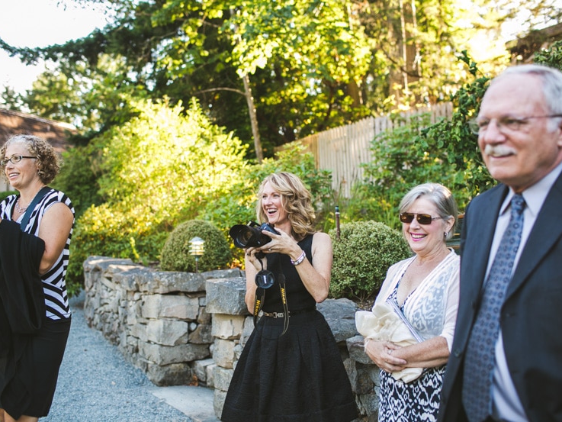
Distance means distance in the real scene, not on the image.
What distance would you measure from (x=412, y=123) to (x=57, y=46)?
8.81 m

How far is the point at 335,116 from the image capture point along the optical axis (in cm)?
1400

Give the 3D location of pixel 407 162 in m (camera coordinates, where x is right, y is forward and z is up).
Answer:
(1.65, 6.80, 0.63)

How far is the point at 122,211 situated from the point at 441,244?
703cm

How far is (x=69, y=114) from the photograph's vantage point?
104ft

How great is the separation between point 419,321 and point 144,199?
22.7 feet

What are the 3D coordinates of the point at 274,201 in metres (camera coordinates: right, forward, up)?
(-0.04, 2.84, 0.05)

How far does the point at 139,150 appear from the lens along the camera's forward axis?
8.61 m

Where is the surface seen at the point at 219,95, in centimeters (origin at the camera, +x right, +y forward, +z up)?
(-149, 1272, 284)

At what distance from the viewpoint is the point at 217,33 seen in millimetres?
11473

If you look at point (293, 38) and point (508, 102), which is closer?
point (508, 102)

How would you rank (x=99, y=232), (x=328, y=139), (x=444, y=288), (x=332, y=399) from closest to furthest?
(x=444, y=288), (x=332, y=399), (x=99, y=232), (x=328, y=139)

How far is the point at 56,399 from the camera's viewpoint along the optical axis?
15.8 ft

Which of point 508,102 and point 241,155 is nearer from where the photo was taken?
point 508,102

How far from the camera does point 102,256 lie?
8.21 metres

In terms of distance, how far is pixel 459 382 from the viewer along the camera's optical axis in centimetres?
161

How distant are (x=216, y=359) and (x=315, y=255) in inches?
77.1

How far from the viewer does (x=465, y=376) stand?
62.0 inches

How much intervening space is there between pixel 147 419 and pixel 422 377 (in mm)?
2918

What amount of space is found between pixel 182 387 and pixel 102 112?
8204mm

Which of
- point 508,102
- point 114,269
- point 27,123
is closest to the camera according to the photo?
point 508,102

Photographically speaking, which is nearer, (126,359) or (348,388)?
(348,388)

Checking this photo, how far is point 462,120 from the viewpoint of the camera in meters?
4.11
